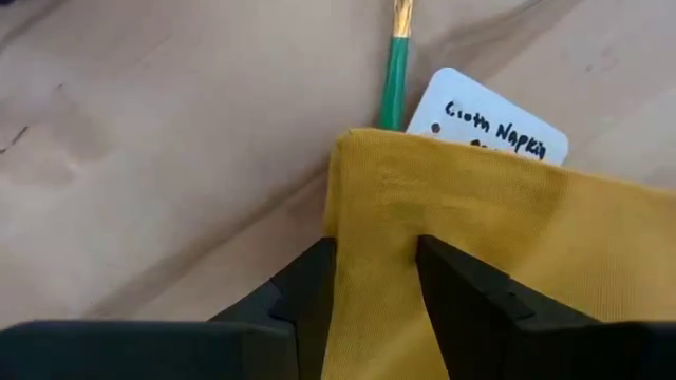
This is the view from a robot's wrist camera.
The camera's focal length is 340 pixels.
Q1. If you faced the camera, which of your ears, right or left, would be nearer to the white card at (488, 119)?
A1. left

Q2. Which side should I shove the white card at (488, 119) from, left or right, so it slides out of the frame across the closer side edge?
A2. left

